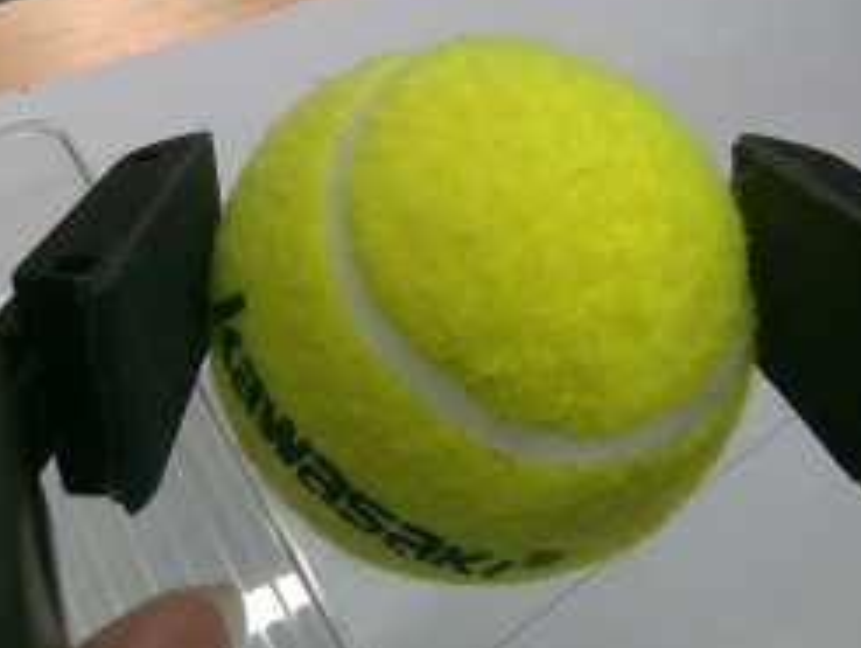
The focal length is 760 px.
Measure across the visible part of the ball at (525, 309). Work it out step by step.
Real size ~ 6.4 cm
Edge pixels: (218, 309), (750, 309)
Size in the image = 750 - 218 = 532 px
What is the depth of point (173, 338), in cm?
9.0
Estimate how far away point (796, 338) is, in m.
0.094
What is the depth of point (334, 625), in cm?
21.5
